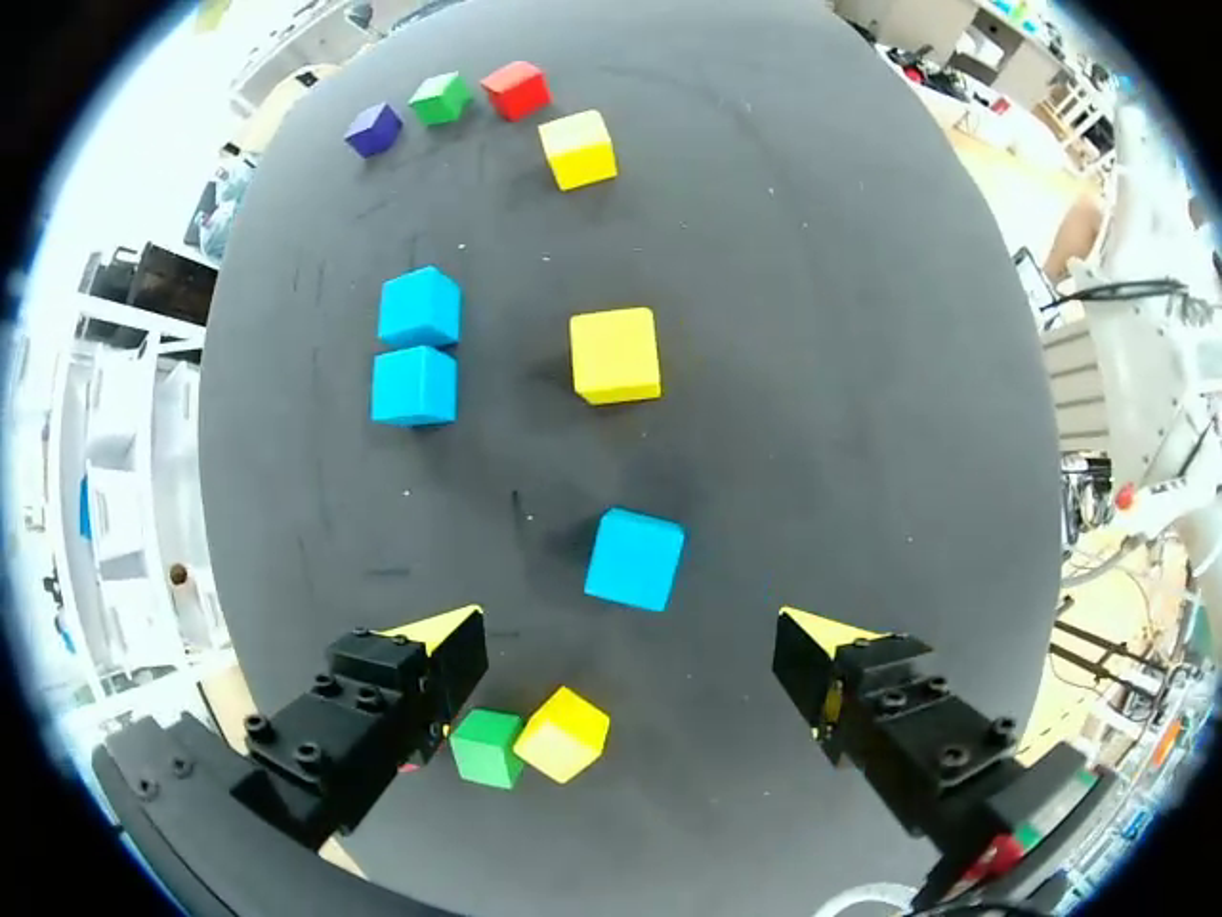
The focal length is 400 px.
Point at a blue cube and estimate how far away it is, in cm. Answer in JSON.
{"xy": [634, 564], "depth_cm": 13.9}
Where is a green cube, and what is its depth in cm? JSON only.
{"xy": [485, 736], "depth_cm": 15.4}
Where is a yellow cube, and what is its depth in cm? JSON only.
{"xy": [579, 151], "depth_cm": 14.6}
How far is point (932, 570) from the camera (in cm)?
15.4
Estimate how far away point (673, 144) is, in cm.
17.0
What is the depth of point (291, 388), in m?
0.193
